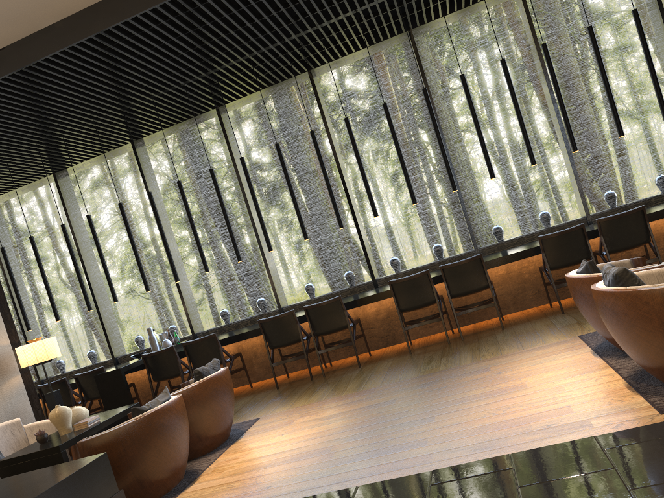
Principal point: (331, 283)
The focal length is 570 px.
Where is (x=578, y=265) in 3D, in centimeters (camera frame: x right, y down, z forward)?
(281, -20, 656)

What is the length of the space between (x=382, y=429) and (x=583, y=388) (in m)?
1.30

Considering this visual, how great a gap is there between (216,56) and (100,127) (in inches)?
89.6

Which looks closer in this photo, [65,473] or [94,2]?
[65,473]

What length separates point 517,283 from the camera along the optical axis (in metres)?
6.72

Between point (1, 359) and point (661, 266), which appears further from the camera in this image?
point (1, 359)

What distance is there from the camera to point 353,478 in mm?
3175

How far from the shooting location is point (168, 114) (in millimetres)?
8272

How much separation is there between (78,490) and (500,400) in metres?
2.56

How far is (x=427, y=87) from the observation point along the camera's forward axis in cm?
789

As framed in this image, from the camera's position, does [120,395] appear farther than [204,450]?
Yes

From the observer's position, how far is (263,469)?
12.6 ft

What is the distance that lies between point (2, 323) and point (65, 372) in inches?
164

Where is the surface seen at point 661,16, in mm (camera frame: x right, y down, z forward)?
(4127, -3342, 7198)

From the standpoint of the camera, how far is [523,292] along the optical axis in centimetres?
672

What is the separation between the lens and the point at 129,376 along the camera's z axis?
7.97m

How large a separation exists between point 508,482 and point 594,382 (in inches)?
51.0

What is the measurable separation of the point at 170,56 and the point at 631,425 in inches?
238

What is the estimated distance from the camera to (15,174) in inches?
348

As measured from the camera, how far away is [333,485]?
3172mm

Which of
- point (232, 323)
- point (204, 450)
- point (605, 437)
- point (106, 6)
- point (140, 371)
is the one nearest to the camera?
point (605, 437)

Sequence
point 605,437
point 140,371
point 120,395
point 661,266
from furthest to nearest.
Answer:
point 140,371 > point 120,395 > point 661,266 > point 605,437

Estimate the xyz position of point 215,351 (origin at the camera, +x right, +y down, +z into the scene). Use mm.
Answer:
(-1387, 812, 6841)
